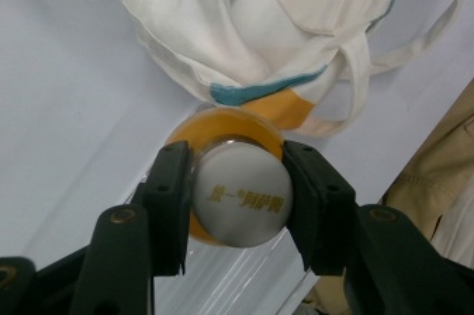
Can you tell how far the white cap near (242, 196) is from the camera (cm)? Depth: 8.8 cm.
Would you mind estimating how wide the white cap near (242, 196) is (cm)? Best guess: 2.9 cm.
